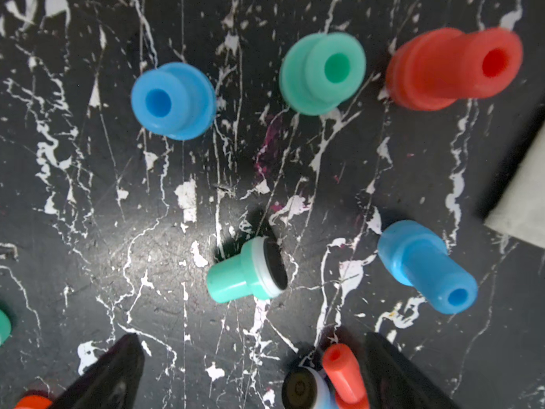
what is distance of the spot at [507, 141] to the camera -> 12.8 cm
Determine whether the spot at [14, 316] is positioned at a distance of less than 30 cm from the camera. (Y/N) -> Y
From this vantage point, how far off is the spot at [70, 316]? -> 13.9 cm
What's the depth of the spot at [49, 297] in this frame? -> 13.4 cm
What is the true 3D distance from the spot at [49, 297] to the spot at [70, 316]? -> 1.5 cm
